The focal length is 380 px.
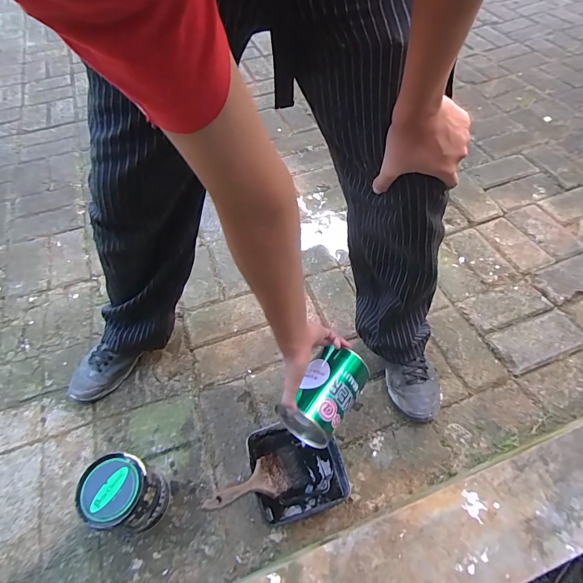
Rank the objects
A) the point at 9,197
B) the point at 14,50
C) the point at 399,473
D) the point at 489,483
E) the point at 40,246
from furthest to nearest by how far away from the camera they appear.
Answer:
the point at 14,50, the point at 9,197, the point at 40,246, the point at 399,473, the point at 489,483

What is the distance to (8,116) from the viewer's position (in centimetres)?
155.8

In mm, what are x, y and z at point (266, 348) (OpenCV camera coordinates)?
(-59, 133, 889)

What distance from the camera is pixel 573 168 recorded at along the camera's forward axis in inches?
47.31

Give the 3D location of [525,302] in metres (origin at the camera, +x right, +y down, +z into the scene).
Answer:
(0.568, 0.026, 0.929)

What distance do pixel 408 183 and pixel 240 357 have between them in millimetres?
565

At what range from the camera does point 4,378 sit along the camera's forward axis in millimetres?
857

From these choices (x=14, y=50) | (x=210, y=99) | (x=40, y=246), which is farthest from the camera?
(x=14, y=50)

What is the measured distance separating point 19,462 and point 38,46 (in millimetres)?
2148

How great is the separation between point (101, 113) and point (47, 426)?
64.8 cm

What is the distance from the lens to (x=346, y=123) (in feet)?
1.546

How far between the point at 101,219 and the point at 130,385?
0.428 meters

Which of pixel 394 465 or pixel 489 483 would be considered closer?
pixel 489 483

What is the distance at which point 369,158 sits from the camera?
1.571 ft

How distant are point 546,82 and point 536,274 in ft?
3.357

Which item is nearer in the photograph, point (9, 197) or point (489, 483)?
point (489, 483)

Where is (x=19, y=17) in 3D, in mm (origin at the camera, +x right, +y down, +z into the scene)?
(-1498, -1508, 2101)

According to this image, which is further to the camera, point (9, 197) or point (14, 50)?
point (14, 50)

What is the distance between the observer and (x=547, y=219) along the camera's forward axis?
109.8 cm

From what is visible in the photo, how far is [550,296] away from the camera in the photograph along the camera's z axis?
935mm

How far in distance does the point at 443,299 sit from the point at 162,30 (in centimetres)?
91.0

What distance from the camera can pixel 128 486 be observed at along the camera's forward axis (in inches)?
23.56

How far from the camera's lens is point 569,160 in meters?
1.230
